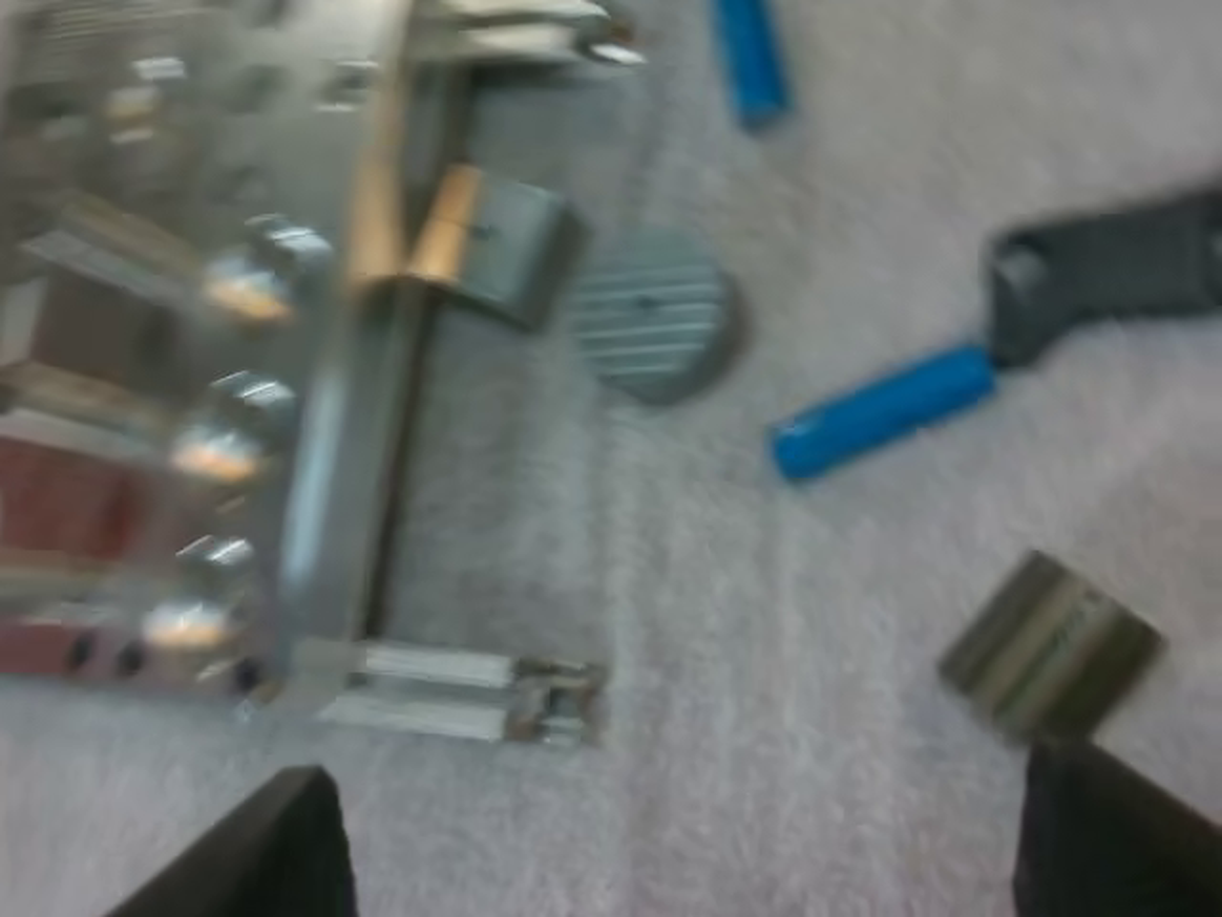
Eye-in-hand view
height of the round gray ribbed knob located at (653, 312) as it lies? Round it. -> Roughly 1 inch.
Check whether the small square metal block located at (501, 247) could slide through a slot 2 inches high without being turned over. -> Yes.
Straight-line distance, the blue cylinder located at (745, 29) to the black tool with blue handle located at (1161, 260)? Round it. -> Roughly 6 inches.
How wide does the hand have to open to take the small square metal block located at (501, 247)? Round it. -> Roughly 2 inches.
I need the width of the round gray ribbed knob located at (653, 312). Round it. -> Roughly 2 inches.
